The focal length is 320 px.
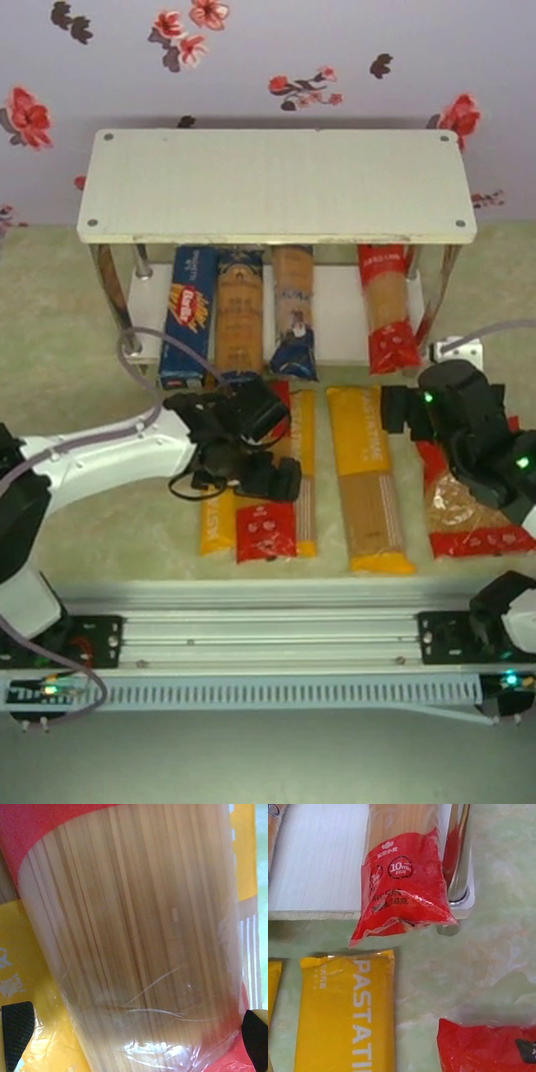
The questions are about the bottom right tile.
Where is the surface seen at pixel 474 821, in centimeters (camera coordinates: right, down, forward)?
(9.5, -15.1, 40.9)

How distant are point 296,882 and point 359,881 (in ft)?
0.191

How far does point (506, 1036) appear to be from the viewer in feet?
0.812

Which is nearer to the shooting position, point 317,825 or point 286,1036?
point 286,1036

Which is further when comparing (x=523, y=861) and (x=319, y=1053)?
(x=523, y=861)

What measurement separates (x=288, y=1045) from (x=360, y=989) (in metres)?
0.084

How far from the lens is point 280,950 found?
1.127ft

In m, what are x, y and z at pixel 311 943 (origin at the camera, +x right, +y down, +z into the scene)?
(-0.095, 0.006, 0.344)

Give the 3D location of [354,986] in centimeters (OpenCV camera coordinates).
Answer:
(-4.2, 4.3, 29.2)

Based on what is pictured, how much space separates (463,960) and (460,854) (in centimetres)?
13.1

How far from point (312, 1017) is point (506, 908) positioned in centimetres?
22.7

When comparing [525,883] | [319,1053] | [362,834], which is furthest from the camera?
[525,883]

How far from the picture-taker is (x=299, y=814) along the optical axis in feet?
1.125

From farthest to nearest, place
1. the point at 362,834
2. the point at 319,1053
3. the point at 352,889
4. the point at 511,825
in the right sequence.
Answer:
the point at 511,825
the point at 362,834
the point at 352,889
the point at 319,1053

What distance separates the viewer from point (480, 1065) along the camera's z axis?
23.0cm

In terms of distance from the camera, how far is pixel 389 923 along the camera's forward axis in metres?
0.246

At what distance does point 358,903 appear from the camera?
0.286m

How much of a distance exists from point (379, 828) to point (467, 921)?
136 mm

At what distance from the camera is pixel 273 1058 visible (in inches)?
11.59

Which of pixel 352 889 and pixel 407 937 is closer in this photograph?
pixel 352 889

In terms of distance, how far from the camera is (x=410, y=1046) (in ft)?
0.949

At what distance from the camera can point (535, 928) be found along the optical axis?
33.3 cm

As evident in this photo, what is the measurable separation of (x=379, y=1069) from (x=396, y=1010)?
0.060m
